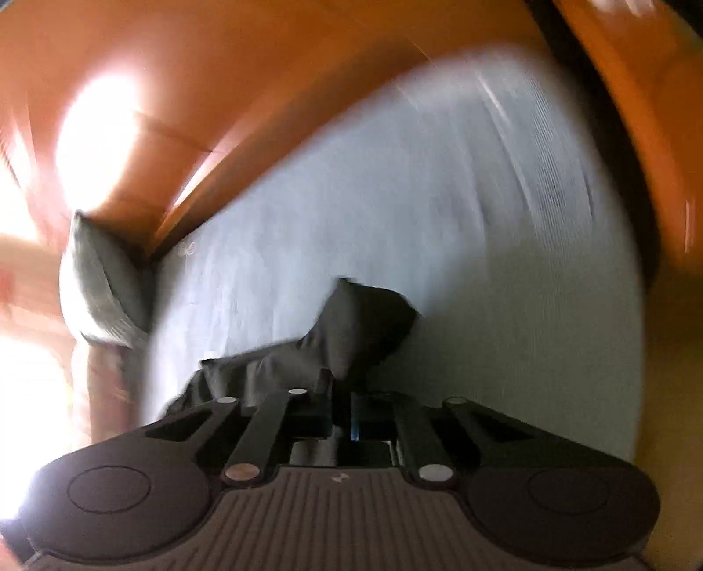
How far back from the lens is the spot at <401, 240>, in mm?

196 mm from the camera.

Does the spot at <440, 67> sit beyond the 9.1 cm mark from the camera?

yep

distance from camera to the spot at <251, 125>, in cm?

That's 29.6 cm.

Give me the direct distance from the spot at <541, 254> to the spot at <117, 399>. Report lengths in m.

About 1.076 m, straight-line.

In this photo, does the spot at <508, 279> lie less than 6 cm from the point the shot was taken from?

nope

